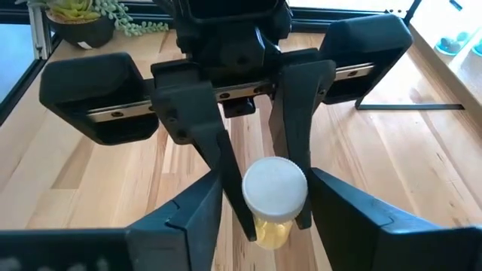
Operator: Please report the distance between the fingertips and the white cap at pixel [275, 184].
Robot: 1.0 cm.
